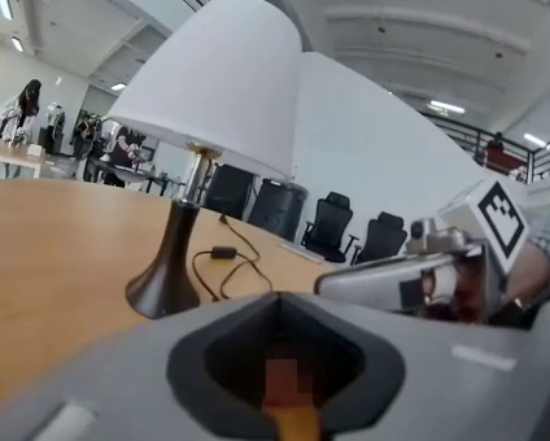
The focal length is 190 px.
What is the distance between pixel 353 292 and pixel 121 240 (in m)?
0.38

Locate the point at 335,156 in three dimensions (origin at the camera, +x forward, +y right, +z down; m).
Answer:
(2.524, 0.837, -0.874)

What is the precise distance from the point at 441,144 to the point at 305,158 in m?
1.91

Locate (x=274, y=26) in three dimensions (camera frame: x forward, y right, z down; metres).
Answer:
(0.132, 0.000, -0.183)

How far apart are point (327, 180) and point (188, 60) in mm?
2591

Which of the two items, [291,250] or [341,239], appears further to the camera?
[341,239]

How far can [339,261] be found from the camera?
2.04m

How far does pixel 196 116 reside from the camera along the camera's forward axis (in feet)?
0.37

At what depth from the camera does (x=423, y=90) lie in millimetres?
3894

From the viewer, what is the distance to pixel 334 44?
158.23 inches

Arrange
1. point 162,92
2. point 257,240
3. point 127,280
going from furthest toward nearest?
point 257,240 > point 127,280 > point 162,92

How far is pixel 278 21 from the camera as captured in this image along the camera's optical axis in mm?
133

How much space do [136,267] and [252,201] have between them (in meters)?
2.53

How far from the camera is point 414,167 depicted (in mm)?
2160

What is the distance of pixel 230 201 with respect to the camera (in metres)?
2.01

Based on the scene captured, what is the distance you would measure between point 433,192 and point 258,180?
7.730 ft

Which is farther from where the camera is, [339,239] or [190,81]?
[339,239]

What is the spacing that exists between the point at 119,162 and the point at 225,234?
2.54 metres

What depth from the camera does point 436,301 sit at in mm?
108

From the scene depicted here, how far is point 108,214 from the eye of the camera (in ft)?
1.22

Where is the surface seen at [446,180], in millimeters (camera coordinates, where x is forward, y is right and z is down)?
(2002, 2212, -447)

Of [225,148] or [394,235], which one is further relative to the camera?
[394,235]

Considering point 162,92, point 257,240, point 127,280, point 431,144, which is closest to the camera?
point 162,92
